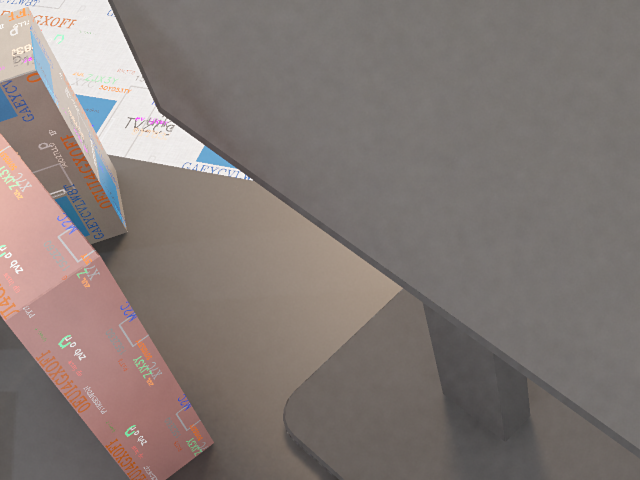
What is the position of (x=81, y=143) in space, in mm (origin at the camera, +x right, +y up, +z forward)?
(-181, 73, 820)

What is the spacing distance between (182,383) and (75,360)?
182 millimetres

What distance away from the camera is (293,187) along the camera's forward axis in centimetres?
64.8

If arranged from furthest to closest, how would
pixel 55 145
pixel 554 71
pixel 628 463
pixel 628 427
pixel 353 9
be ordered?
pixel 55 145 → pixel 628 463 → pixel 628 427 → pixel 353 9 → pixel 554 71

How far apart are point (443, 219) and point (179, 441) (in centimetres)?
29.9

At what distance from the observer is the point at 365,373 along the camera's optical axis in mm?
755

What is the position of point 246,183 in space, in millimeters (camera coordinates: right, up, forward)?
(-61, 47, 898)

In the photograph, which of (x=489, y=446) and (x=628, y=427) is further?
(x=489, y=446)

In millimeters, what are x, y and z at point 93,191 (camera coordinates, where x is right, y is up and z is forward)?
(-177, 38, 846)

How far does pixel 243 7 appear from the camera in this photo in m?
0.53

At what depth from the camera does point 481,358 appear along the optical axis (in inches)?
24.97

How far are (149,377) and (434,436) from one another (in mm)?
192

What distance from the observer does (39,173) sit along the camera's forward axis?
81.8 centimetres

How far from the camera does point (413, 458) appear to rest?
70.9 cm

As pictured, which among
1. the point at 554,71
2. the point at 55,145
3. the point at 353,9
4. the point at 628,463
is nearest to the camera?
the point at 554,71

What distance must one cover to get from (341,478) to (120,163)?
0.37m

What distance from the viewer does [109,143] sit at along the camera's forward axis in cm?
206.6

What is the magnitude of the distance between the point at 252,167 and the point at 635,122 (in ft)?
1.17

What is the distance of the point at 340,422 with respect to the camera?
0.74 m

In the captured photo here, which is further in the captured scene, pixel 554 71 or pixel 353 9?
pixel 353 9

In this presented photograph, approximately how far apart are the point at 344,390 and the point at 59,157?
0.28 m

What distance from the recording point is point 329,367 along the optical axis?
76.3cm
